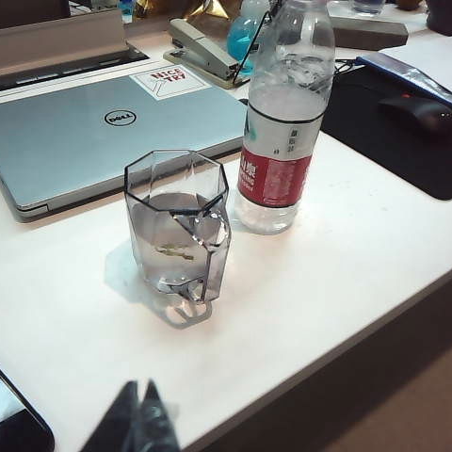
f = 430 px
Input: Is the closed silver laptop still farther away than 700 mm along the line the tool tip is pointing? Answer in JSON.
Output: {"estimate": false}
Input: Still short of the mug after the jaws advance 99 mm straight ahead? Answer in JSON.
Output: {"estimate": true}
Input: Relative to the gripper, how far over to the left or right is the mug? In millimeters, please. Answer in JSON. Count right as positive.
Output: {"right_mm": 3}
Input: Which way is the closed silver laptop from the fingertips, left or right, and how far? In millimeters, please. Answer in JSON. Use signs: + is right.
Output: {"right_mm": -102}
